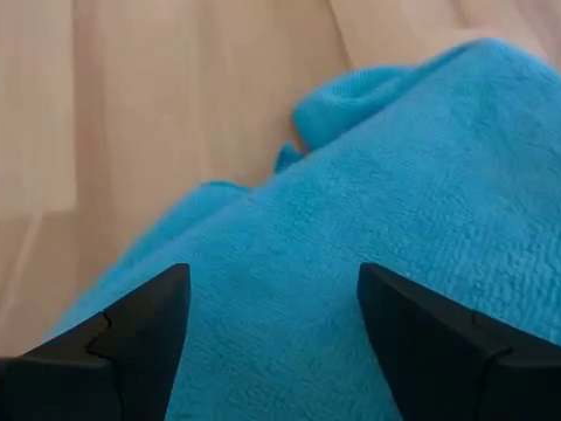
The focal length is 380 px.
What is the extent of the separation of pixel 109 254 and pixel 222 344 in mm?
67

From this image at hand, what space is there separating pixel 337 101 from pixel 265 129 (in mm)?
35

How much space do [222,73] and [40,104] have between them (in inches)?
3.44

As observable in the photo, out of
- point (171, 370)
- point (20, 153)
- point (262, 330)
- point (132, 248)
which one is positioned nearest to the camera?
point (171, 370)

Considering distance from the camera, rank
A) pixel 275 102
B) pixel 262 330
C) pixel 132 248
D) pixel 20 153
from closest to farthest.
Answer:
1. pixel 262 330
2. pixel 132 248
3. pixel 20 153
4. pixel 275 102

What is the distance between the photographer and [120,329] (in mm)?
64

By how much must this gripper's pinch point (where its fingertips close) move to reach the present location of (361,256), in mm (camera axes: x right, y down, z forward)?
(24, -5, 10)

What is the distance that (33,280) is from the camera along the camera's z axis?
0.451 ft

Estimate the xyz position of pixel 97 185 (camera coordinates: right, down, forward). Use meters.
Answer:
(-0.078, -0.011, 0.156)

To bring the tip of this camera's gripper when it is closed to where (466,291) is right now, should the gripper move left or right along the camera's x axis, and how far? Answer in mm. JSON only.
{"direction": "right", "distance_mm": 53}

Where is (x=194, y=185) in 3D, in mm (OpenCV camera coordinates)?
(-38, -11, 163)

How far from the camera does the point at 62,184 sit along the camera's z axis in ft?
0.503

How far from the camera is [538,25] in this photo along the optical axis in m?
0.239

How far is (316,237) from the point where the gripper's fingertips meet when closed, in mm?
20

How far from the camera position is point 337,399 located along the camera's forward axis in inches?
4.09

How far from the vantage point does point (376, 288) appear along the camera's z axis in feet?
0.320

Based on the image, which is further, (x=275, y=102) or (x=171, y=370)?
(x=275, y=102)

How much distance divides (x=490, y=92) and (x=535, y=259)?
2.39 inches

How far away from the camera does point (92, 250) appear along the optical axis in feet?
0.478

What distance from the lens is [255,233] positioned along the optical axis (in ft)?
0.402

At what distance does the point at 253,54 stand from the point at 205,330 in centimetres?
14.5

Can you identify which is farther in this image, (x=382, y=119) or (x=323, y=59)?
(x=323, y=59)

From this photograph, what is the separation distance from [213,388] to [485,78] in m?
0.140

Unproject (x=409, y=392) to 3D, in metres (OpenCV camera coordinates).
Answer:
(0.028, 0.039, 0.084)

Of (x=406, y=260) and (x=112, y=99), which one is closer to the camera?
(x=406, y=260)

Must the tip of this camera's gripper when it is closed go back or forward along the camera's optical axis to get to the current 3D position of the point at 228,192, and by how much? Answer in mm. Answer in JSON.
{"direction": "forward", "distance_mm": 37}

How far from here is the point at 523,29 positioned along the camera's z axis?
0.235 m
